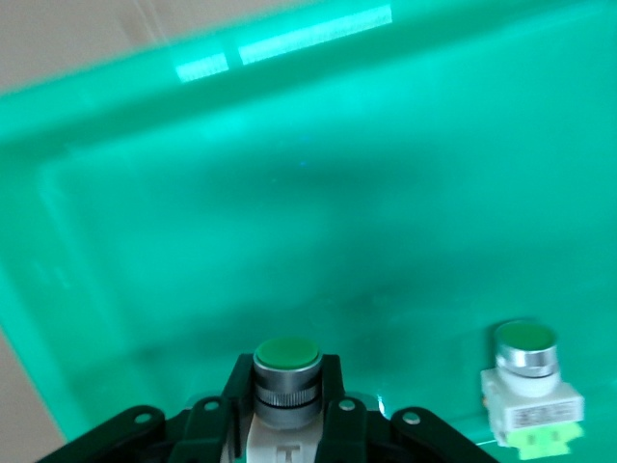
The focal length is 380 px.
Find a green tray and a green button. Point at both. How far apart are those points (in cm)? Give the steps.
Green tray: pixel (378, 180), depth ≈ 17.7 cm
Green button: pixel (281, 352), depth ≈ 14.6 cm
Offset across the image ≈ 8.4 cm
Depth offset = 17.7 − 14.6 = 3.1 cm
Total distance = √(offset across the image² + depth offset²) = √(8.4² + 3.1²) = 9.0 cm
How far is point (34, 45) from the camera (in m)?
0.16
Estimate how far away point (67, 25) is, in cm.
15.5
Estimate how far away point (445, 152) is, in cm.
17.3
